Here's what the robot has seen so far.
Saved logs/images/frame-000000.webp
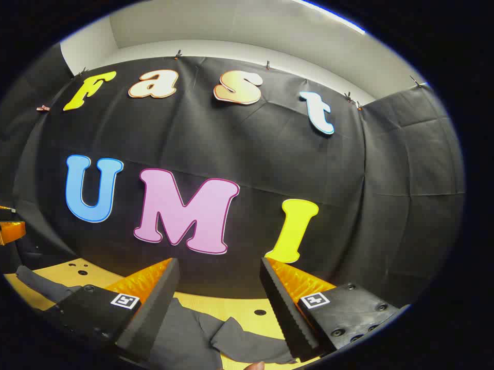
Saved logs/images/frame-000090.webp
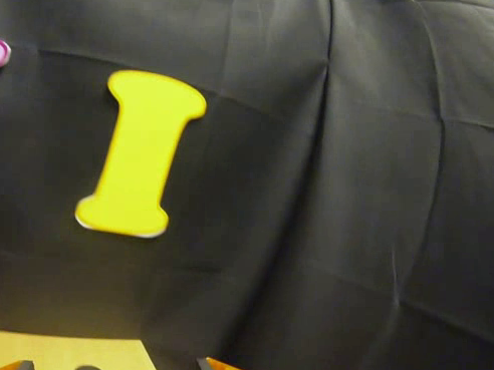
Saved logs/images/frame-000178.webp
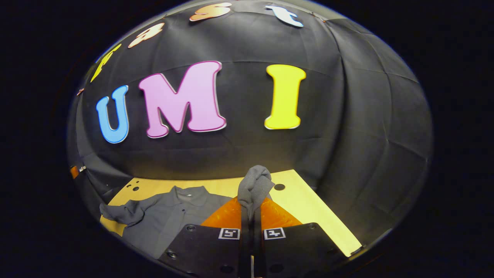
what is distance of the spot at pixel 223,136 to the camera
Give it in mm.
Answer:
Around 489 mm
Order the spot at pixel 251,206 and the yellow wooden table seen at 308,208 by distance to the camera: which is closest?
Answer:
The spot at pixel 251,206
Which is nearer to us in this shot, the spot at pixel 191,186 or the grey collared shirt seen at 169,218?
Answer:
The grey collared shirt seen at 169,218
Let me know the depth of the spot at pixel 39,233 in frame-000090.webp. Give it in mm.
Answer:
Around 433 mm
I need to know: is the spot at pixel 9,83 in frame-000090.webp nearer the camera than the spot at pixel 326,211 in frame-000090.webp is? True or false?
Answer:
True
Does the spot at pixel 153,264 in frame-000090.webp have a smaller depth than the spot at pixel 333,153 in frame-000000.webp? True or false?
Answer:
True
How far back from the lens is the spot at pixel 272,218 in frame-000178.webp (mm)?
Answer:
Around 80 mm
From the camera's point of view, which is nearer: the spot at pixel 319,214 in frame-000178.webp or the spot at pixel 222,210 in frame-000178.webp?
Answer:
The spot at pixel 222,210 in frame-000178.webp
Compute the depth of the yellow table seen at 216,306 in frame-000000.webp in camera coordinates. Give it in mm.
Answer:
Around 514 mm
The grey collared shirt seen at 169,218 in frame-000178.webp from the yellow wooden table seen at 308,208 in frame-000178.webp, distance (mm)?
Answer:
Around 547 mm
